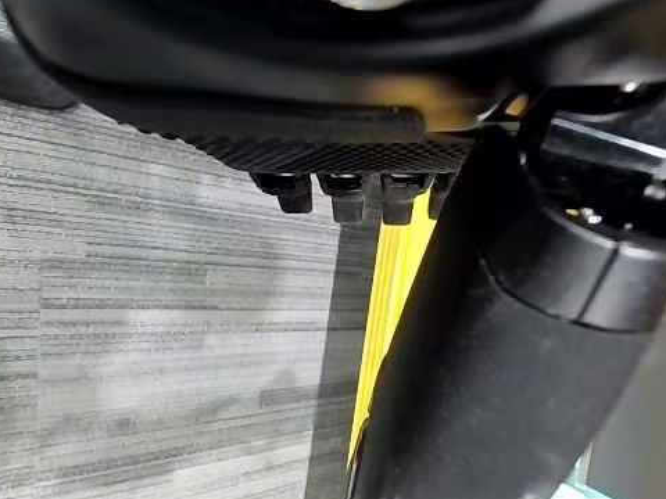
Looking through the camera, the point at (63, 110) is about 0.54 m away.
In the comparison between the point at (484, 488) and the point at (132, 261), the closer to the camera is the point at (484, 488).
Looking at the point at (351, 183) and the point at (165, 275), the one further back is the point at (165, 275).
Between the point at (70, 434) and the point at (443, 146), the greater distance from the camera belongs to the point at (70, 434).
